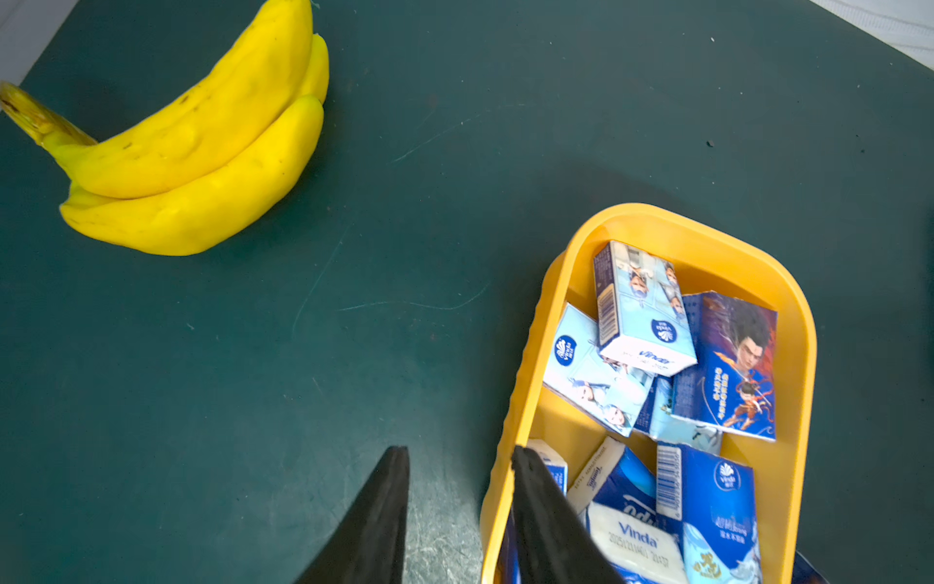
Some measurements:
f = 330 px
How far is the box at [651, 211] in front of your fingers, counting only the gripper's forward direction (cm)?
13.3 cm more.
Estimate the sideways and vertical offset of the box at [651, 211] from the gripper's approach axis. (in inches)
You'd move 4.5 in right and 1.4 in up.
